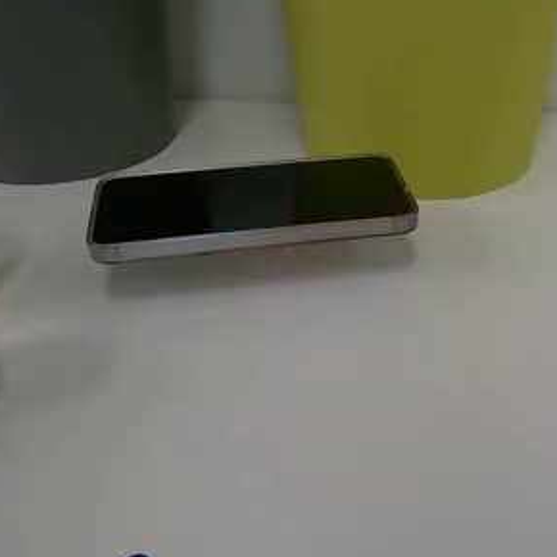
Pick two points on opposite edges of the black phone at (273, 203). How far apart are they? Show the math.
Physical size ≈ 16.1 cm
Opposite edges: (88, 223), (407, 189)
Apparent size = √((407 − 88)² + (223 − 189)²) = 321 px
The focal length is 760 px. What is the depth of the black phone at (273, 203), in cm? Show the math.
Distance = focal length × physical size ÷ apparent size = 760 × 16.1 ÷ 321 = 38.1 cm
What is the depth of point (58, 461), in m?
0.290
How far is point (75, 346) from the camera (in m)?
0.351
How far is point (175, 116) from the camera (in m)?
0.599
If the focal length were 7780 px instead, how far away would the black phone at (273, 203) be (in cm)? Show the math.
Distance = focal length × physical size ÷ apparent size = 7780 × 16.1 ÷ 321 = 390.2 cm
